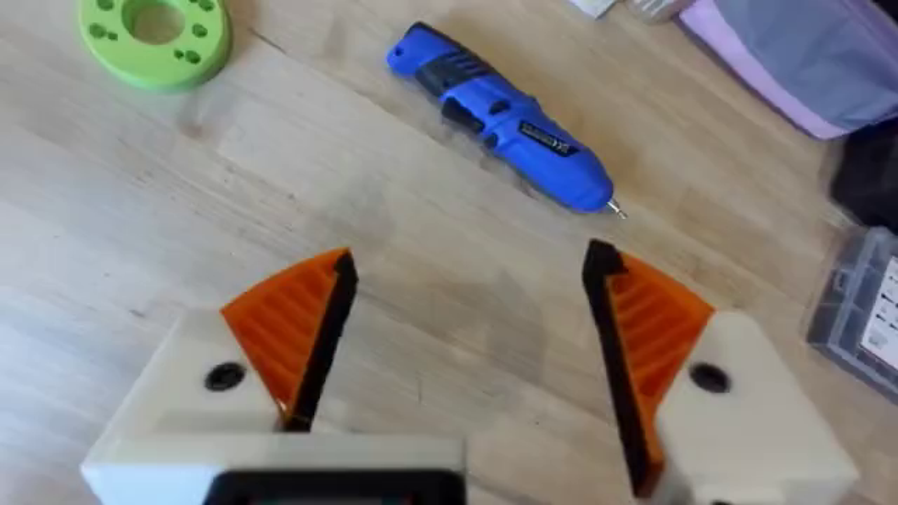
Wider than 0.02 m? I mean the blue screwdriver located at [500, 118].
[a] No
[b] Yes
[b]
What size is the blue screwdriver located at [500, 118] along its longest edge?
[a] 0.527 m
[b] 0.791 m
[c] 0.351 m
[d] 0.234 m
[d]
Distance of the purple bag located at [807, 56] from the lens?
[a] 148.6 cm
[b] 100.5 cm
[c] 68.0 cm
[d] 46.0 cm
[d]
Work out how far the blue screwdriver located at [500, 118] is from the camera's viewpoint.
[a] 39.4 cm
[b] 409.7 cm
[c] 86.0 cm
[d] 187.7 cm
[a]
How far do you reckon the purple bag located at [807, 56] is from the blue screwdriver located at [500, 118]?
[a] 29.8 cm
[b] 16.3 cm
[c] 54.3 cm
[a]
